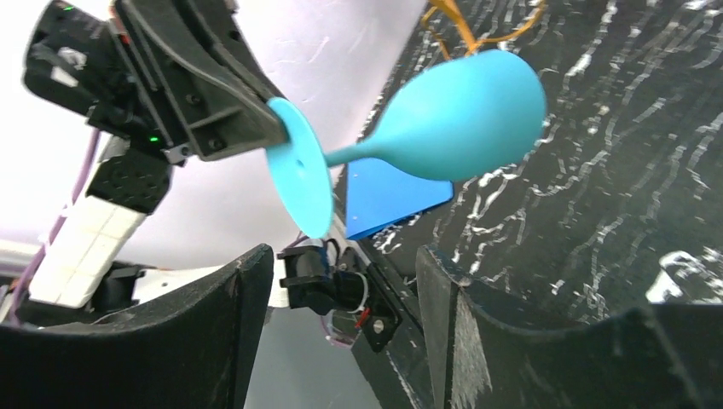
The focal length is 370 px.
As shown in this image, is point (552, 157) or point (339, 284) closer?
point (552, 157)

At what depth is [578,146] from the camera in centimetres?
38.5

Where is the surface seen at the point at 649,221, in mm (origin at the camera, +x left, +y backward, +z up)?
(-247, -315, -11)

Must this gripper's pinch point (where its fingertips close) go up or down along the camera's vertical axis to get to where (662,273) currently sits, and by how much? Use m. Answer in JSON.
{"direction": "down", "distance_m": 0.036}

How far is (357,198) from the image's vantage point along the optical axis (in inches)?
26.34

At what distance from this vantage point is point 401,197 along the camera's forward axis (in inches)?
23.06

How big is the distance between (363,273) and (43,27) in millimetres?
478

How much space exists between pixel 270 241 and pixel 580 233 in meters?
0.643

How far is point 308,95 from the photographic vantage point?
72.0 centimetres

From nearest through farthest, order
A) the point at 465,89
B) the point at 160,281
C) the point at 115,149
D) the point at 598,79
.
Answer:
the point at 465,89, the point at 115,149, the point at 598,79, the point at 160,281

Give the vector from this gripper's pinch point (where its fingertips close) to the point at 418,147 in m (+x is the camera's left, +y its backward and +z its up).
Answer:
(-0.038, -0.049, 0.050)

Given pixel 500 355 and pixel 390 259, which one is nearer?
pixel 500 355

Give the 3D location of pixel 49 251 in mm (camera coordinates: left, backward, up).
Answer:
(319, -373, -44)

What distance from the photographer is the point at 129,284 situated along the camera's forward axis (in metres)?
0.472

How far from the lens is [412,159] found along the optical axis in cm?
20.2

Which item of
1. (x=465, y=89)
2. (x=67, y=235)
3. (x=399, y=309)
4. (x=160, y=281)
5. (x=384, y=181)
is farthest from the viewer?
(x=384, y=181)

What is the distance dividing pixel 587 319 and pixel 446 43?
476 millimetres

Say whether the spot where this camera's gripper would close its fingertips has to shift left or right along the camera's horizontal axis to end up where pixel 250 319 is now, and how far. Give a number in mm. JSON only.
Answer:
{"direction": "left", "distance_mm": 28}

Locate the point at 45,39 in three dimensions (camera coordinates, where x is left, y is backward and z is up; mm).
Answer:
(213, -246, 113)

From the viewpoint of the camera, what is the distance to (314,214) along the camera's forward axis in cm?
19.4

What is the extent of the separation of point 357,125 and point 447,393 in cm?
72.0

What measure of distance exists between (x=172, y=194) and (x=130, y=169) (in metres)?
0.421

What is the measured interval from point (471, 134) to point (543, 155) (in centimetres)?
26.7

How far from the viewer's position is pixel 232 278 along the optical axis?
0.103m

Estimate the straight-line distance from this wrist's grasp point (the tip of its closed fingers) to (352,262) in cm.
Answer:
50.4

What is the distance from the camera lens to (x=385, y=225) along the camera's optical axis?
604mm

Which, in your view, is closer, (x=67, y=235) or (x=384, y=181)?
(x=67, y=235)
